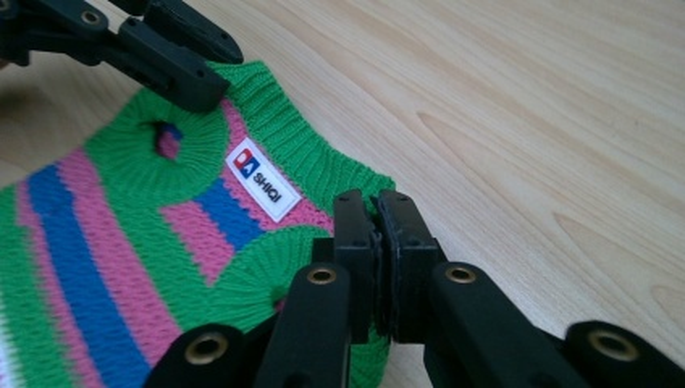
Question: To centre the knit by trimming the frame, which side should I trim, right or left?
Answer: right

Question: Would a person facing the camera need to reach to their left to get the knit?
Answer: no

